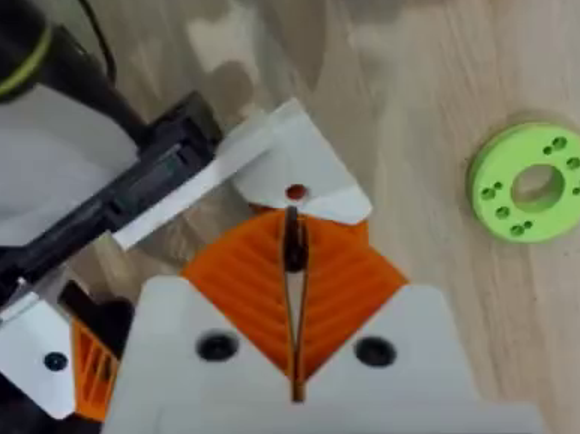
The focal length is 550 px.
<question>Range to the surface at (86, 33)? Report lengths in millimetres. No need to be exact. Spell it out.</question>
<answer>Three hundred fifty millimetres</answer>
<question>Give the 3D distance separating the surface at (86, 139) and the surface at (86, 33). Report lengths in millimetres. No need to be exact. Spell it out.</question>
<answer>Two hundred four millimetres</answer>
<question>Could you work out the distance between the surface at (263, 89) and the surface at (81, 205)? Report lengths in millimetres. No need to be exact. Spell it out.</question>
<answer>One hundred ninety-eight millimetres</answer>
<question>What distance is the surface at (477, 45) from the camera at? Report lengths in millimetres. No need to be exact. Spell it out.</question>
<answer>Three hundred sixty-two millimetres</answer>
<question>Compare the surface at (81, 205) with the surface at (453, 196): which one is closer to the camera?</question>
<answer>The surface at (81, 205)</answer>
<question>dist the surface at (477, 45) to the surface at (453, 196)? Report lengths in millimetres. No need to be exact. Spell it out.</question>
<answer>One hundred nine millimetres</answer>
